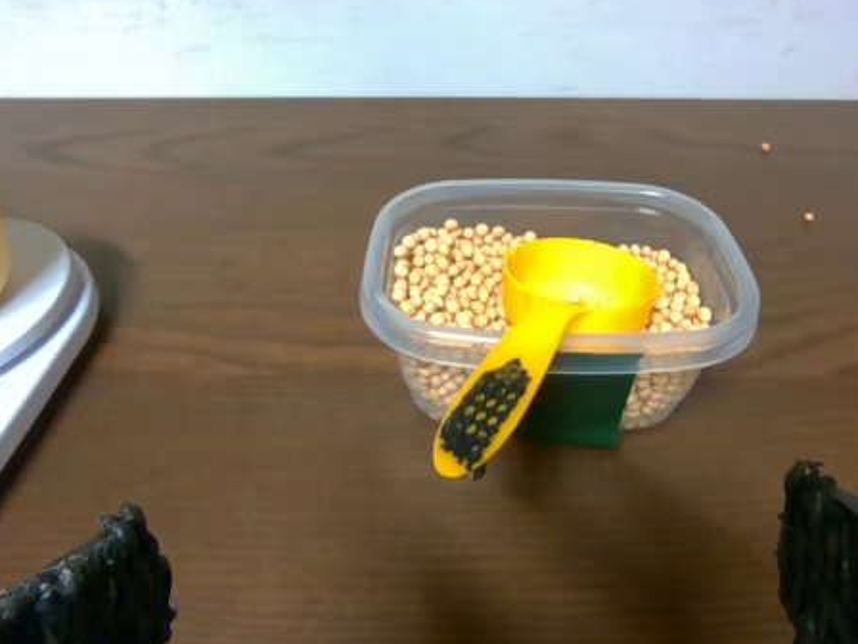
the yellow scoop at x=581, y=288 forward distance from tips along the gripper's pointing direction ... 18.6cm
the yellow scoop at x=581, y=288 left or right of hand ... right
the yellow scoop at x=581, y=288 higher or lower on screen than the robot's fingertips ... higher
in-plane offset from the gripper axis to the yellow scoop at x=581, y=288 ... right: 5.7cm / down: 2.5cm
